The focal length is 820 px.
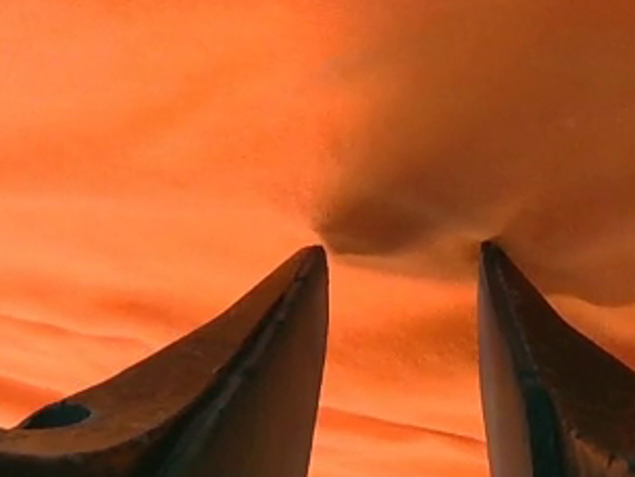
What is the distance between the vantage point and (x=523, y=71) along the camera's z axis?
11.0 cm

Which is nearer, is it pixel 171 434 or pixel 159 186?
pixel 171 434

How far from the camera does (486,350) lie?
0.440ft

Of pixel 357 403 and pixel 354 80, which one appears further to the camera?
pixel 357 403

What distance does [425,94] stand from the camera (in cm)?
11.9

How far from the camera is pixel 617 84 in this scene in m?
0.106

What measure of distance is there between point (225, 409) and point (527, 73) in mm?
60

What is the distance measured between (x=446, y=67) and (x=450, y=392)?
9.5cm

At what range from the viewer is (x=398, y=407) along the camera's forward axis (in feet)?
0.653

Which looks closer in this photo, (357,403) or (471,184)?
(471,184)

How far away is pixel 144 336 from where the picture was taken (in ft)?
0.725

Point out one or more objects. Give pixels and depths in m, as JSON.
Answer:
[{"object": "cloth", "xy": [371, 86], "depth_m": 0.121}]

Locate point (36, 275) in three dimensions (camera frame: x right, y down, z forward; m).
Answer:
(-0.068, 0.009, 0.212)

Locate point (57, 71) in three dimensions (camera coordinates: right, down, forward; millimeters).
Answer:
(-44, -29, 144)

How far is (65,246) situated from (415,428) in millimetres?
94

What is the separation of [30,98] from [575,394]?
0.372 ft

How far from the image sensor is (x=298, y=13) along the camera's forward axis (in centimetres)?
11.4

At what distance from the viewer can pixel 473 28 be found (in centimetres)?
10.6
